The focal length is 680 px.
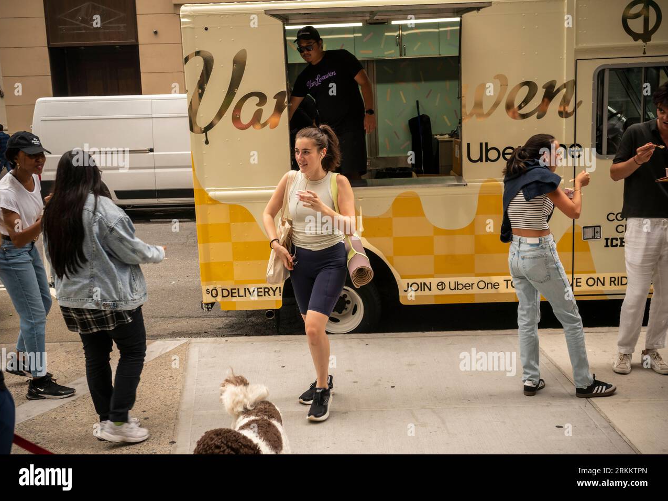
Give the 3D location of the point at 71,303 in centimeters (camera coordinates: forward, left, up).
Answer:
(379, 145, -29)

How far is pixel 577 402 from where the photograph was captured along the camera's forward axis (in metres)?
4.49

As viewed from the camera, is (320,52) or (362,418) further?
(320,52)

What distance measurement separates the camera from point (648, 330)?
4.94 meters

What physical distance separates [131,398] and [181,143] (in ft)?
32.0

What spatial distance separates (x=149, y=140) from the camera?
1321cm

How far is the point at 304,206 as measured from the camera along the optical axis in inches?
168

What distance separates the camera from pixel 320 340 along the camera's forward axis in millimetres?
4250

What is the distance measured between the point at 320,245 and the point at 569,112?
8.62ft

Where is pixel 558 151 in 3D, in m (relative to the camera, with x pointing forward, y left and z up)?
(5.34, -1.75, 0.77)

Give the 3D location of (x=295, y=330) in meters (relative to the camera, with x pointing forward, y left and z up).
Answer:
(6.50, 0.37, -0.76)

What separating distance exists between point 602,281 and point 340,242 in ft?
8.72

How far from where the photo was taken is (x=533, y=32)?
5.53 m

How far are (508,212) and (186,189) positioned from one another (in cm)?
994

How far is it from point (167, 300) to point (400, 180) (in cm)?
338

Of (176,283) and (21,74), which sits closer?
(176,283)

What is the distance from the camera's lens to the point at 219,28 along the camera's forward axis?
18.0ft

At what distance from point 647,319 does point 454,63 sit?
5.81 m

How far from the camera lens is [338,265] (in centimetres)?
432

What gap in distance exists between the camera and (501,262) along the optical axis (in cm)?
576
